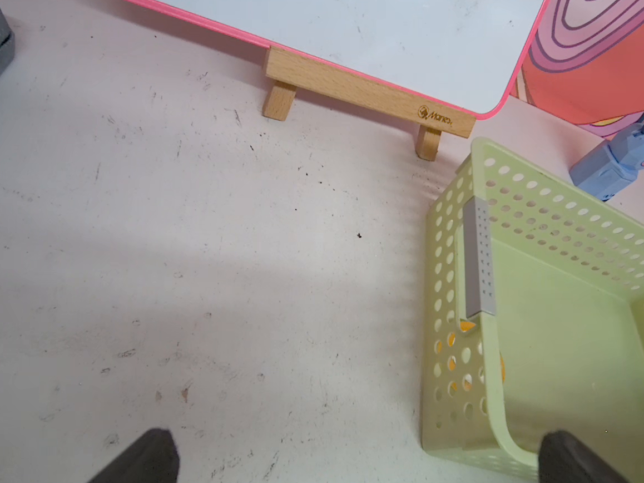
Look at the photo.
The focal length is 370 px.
**Question:** Determine the left-right offset of the pale yellow-green storage box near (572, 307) from the fingertips. Report lengths in cm. A rough figure will do.
**Answer:** 21 cm right.

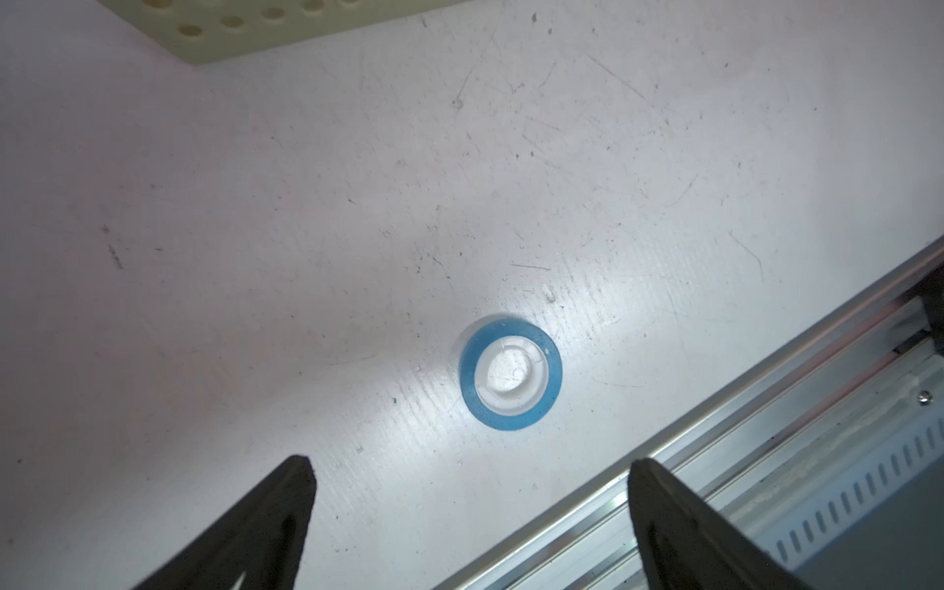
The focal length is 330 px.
**Question:** Determine the left-right offset of the blue tape roll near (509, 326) from the fingertips. Report lengths in cm. A rough figure will do.
**Answer:** 2 cm right.

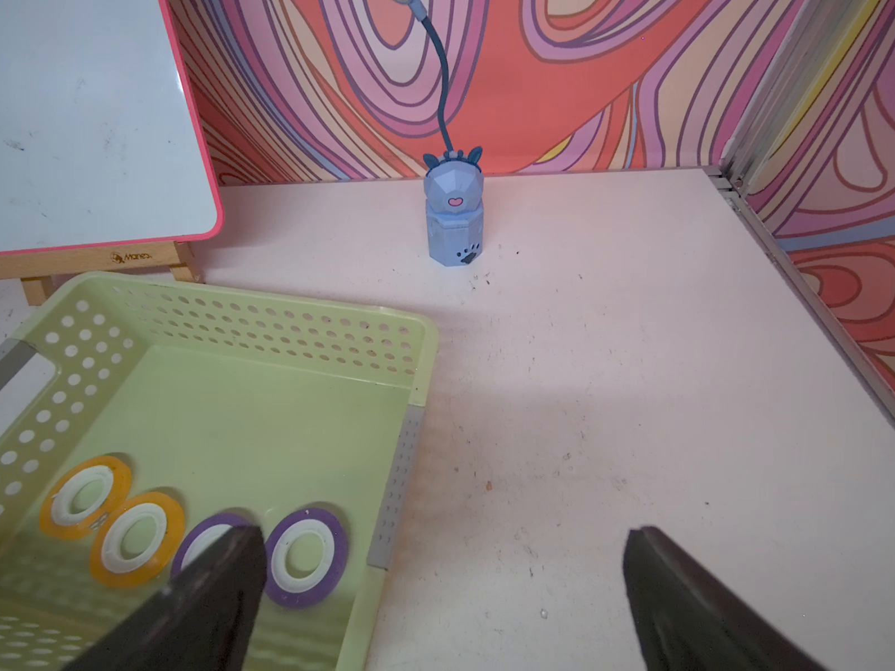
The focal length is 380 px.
**Question:** Determine the left-right offset of the orange tape roll near (67, 525) from the fingertips. Report lengths in cm. A rough figure will do.
**Answer:** 27 cm left.

